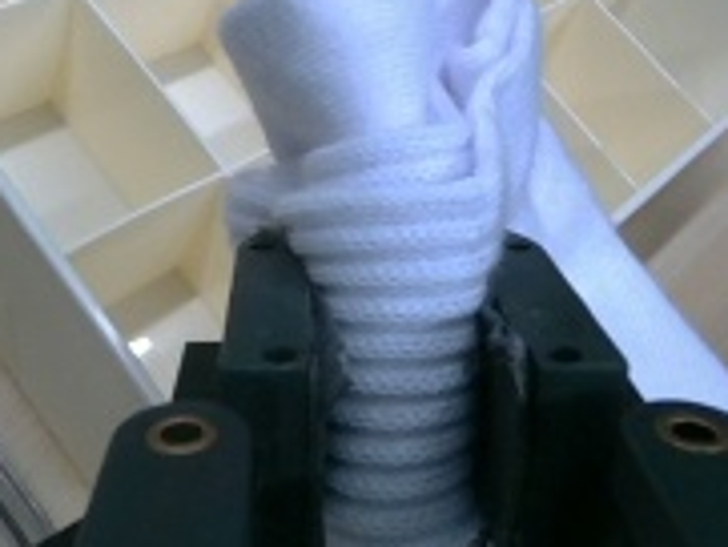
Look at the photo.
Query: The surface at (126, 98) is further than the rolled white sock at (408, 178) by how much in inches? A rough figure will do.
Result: 5 inches
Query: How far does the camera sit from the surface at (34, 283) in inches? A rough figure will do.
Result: 6 inches
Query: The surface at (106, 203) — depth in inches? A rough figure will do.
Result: 10 inches
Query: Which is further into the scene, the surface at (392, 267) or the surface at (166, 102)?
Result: The surface at (166, 102)
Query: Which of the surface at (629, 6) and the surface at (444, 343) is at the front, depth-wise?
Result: The surface at (444, 343)
